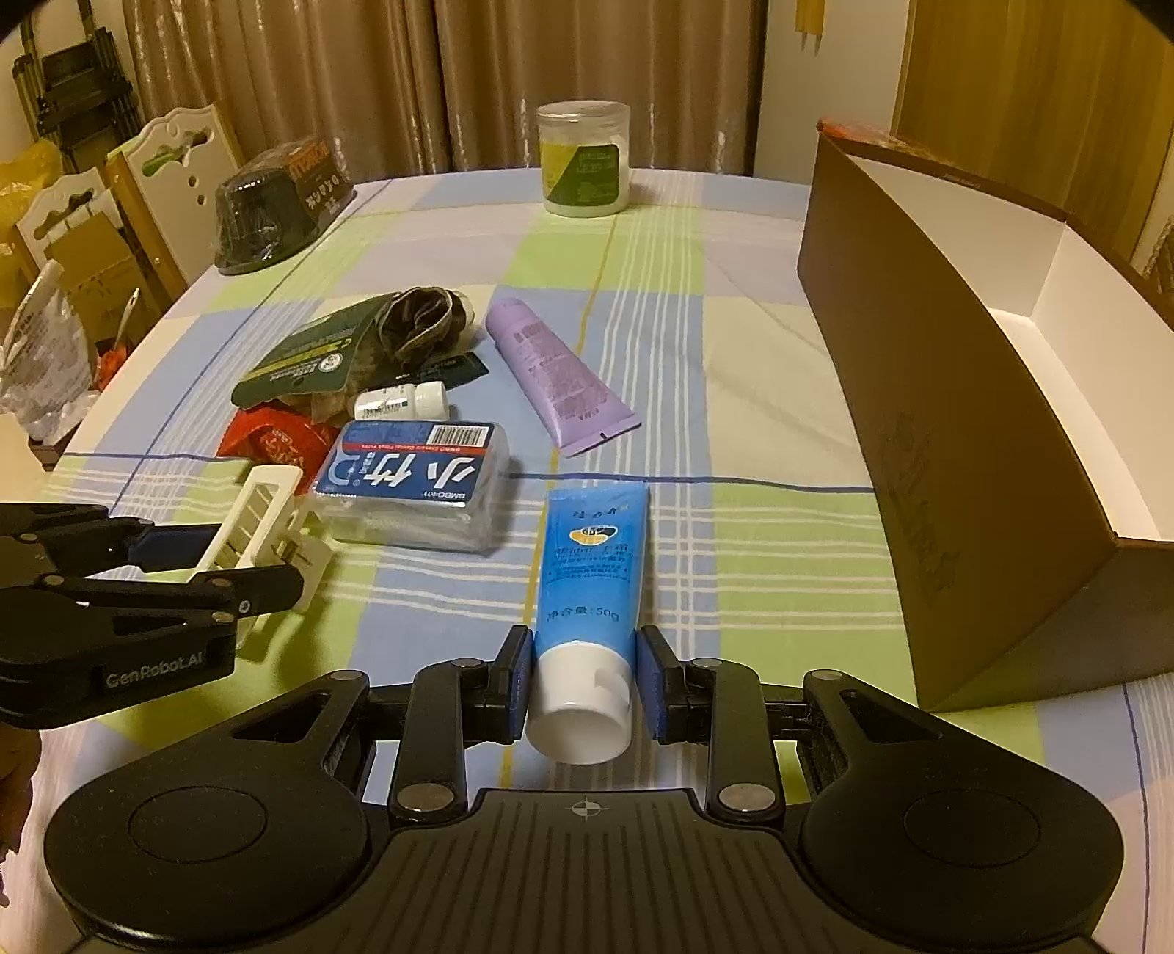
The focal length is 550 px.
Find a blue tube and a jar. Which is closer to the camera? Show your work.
Blue tube: at (593, 548), depth ≈ 16.0 cm
Jar: at (580, 133), depth ≈ 38.1 cm
Depths: 16.0 < 38.1
Closer: blue tube
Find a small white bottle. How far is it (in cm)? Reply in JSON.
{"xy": [409, 402], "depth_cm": 26.2}
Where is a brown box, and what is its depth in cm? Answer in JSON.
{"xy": [1004, 359], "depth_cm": 13.1}
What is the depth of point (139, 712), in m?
0.179
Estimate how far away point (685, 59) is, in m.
0.995
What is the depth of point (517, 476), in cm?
25.9
